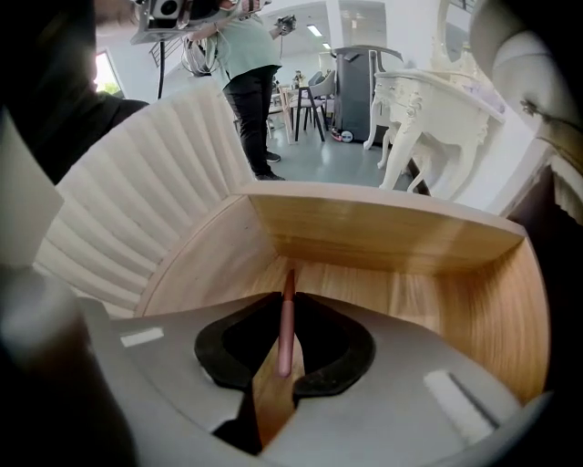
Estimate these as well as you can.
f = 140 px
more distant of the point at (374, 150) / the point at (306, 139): the point at (306, 139)
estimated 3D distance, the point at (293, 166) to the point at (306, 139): 0.68 meters
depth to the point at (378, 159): 1.15 meters
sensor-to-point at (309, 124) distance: 1.92 meters
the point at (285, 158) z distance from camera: 1.36 meters
